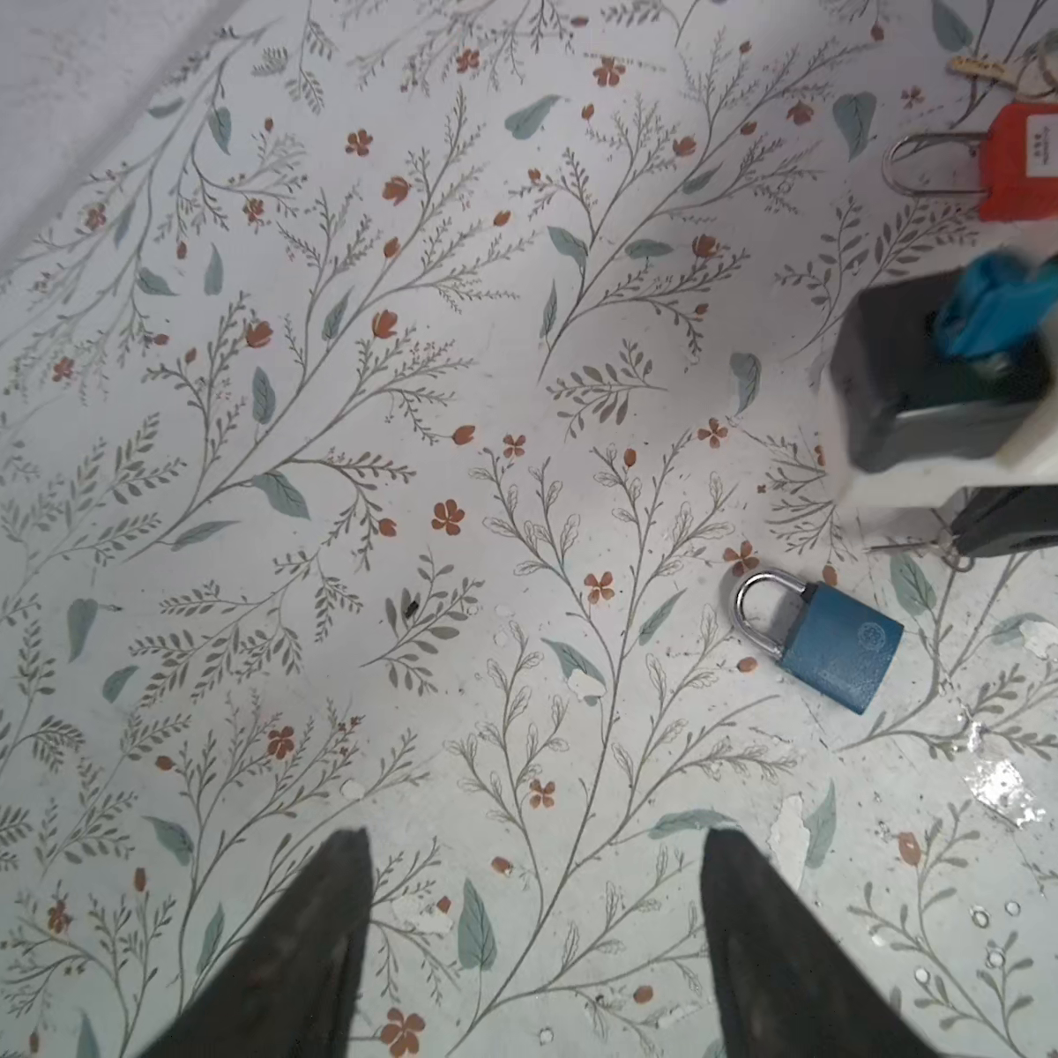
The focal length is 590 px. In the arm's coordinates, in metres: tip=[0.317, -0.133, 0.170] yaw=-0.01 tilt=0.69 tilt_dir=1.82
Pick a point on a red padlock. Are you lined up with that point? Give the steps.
Red padlock: at (1053, 148)
Going straight down, the gripper lands at: (609, 727)
Offset right in the image ≈ 0.193 m
Offset up in the image ≈ 0.219 m
Image right, in the arm's axes = (cos(yaw), sin(yaw)) = (cos(-0.01), sin(-0.01)) = (1.000, -0.010)
Image up, in the arm's axes = (-sin(yaw), cos(yaw)) = (0.010, 1.000)
Move = offset right × image right + offset up × image up = 0.193 × (1.000, -0.010) + 0.219 × (0.010, 1.000) = (0.195, 0.217) m
Target = tip + move = (0.317, -0.133) + (0.195, 0.217) = (0.512, 0.084) m
Distance to move = √(0.195² + 0.217²) = 0.292 m
Lined up (within 0.02 m)? 0.292 ≥ 0.02, so no
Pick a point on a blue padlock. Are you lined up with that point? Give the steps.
Blue padlock: at (835, 651)
Going straight down, the gripper lands at: (609, 727)
Offset right in the image ≈ 0.091 m
Offset up in the image ≈ 0.030 m
Image right, in the arm's axes = (cos(yaw), sin(yaw)) = (cos(-0.01), sin(-0.01)) = (1.000, -0.010)
Image up, in the arm's axes = (-sin(yaw), cos(yaw)) = (0.010, 1.000)
Move = offset right × image right + offset up × image up = 0.091 × (1.000, -0.010) + 0.030 × (0.010, 1.000) = (0.091, 0.029) m
Target = tip + move = (0.317, -0.133) + (0.091, 0.029) = (0.408, -0.104) m
Distance to move = √(0.091² + 0.029²) = 0.096 m
Lined up (within 0.02 m)? 0.096 ≥ 0.02, so no
